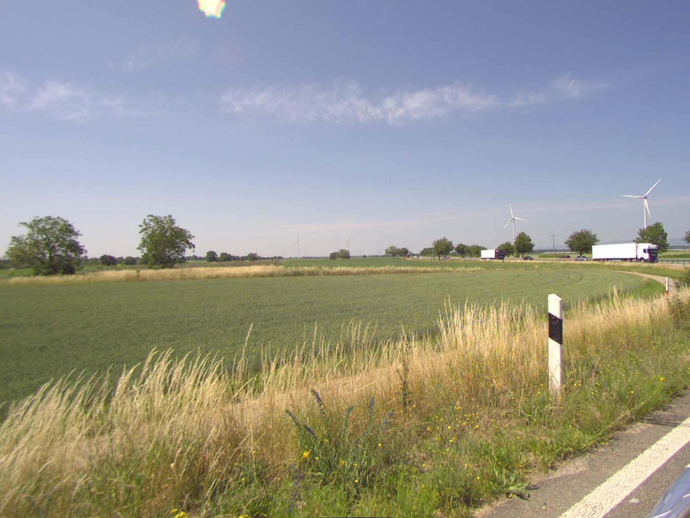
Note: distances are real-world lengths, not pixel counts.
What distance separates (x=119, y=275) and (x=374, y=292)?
38.5m

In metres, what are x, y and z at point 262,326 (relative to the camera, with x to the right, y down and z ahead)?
(-3.83, 3.01, 20.14)

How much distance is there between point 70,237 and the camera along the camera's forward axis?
80049mm

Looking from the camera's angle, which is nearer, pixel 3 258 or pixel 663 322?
pixel 663 322

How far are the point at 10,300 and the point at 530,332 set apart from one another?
3703cm

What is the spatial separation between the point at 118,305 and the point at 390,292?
19355 millimetres

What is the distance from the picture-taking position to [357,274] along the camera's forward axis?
53726mm

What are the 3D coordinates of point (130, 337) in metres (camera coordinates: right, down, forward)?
(-9.01, 3.18, 18.29)

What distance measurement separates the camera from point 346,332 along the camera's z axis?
57.5ft

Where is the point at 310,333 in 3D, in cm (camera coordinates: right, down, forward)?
(-143, 298, 1798)

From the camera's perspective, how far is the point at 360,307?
83.6 feet

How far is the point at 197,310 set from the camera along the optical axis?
26.0m

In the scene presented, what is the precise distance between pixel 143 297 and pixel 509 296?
27077mm

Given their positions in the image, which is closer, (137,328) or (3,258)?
(137,328)

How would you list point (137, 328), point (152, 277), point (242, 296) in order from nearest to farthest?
point (137, 328)
point (242, 296)
point (152, 277)

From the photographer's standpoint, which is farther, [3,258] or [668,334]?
[3,258]

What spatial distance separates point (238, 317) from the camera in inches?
881

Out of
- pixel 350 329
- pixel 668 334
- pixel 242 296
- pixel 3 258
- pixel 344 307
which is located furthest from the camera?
pixel 3 258

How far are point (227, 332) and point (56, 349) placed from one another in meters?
6.20

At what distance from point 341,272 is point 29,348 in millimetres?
45695

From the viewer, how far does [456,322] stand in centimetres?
1998

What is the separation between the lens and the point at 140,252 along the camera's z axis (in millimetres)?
79213

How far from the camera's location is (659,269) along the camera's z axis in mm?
59674
